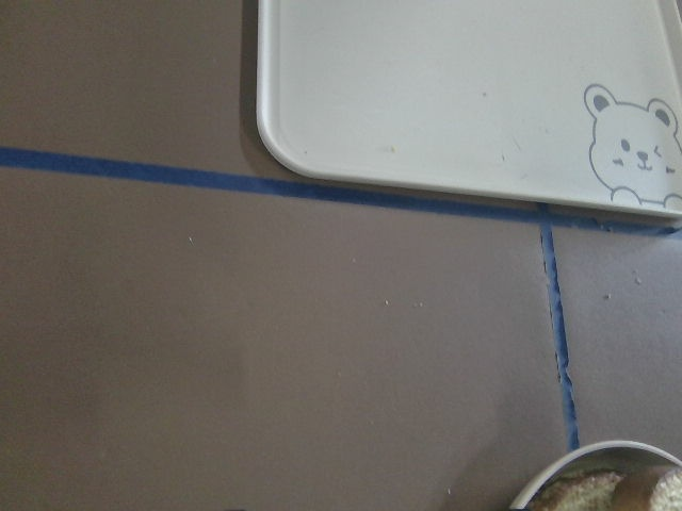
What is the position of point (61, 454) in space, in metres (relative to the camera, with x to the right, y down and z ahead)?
(-0.119, 0.084, 0.210)

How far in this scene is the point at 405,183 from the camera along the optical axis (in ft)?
0.96

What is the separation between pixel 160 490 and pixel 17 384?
0.08 m

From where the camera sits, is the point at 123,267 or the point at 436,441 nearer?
the point at 123,267

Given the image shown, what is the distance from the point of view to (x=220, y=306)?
9.79 inches

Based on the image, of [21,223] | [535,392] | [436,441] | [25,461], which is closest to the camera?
[25,461]

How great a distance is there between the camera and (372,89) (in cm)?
31.2

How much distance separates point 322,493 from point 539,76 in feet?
1.06

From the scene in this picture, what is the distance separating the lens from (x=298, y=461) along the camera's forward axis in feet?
0.80

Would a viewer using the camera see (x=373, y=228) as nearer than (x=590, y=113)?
Yes

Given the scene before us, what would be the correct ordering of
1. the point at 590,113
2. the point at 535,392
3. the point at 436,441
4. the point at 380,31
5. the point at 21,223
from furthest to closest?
the point at 590,113, the point at 380,31, the point at 535,392, the point at 436,441, the point at 21,223

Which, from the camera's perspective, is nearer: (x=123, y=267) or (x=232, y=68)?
(x=123, y=267)

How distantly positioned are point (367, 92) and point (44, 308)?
21.5 centimetres

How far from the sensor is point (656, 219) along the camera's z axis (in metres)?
0.38

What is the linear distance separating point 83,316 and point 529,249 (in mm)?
265

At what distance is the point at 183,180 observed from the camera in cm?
25.8

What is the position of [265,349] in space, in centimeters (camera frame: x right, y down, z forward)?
(-3.8, 4.6, 25.2)

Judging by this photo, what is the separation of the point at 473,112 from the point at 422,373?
180 mm

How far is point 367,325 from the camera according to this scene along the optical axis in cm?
27.4

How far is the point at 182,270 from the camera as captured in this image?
24.7cm

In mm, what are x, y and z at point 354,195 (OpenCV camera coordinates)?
(8, -37, 291)

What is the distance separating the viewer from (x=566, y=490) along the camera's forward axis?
0.865ft

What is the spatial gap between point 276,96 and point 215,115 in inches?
1.46
